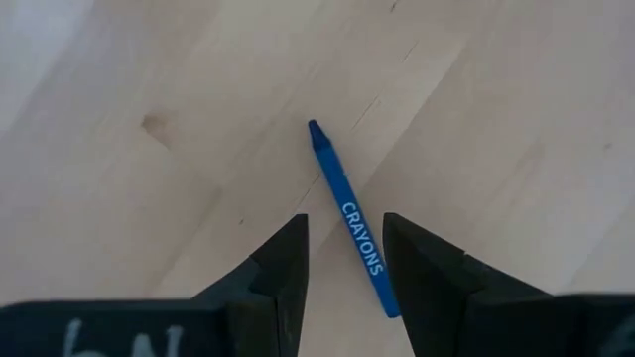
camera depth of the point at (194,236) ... 5.5 inches
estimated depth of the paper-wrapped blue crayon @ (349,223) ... 5.1 inches
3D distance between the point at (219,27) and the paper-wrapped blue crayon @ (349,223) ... 3.9 inches
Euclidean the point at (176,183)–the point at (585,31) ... 7.2 inches
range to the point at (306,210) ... 5.4 inches
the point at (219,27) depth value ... 5.4 inches
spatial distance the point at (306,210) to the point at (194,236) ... 2.0 inches
